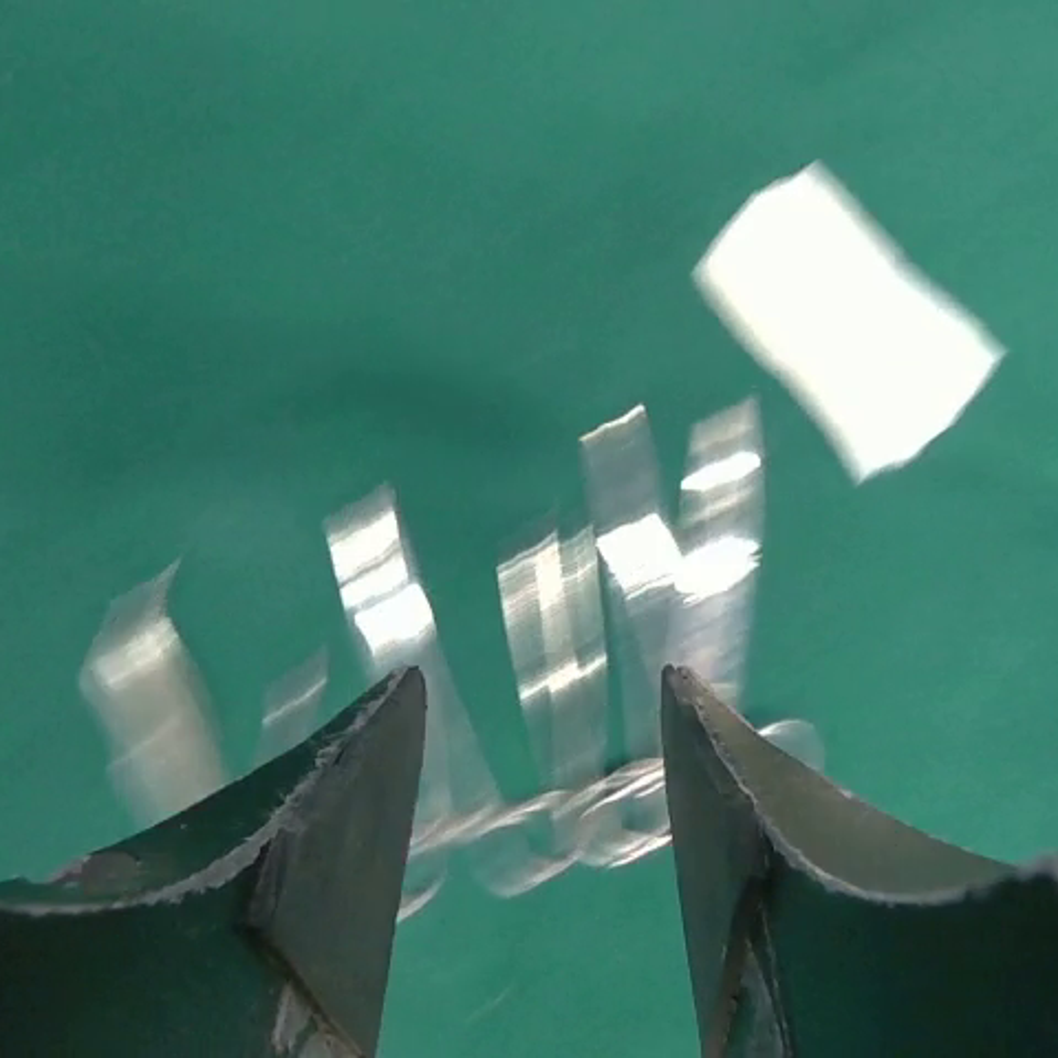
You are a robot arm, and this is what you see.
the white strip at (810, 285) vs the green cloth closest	green cloth
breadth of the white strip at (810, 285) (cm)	4
